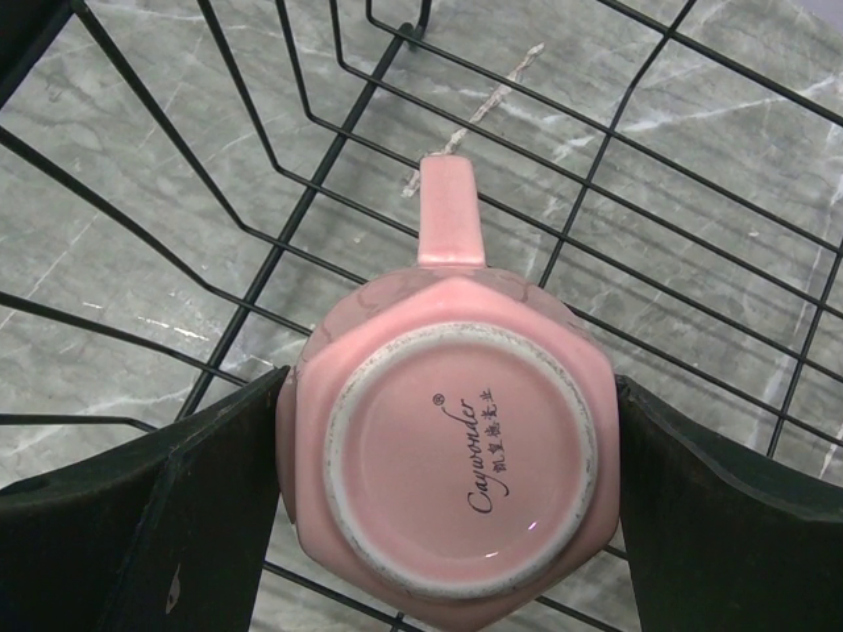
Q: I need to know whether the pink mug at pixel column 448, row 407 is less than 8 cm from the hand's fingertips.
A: yes
